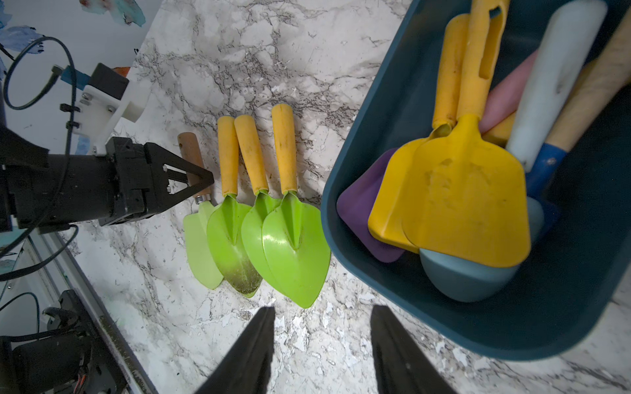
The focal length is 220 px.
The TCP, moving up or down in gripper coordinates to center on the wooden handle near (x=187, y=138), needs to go 0.02 metres up.
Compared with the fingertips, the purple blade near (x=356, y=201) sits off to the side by 0.03 metres to the right.
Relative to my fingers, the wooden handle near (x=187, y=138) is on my left.
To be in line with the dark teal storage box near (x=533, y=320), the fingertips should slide 0.13 metres to the right.
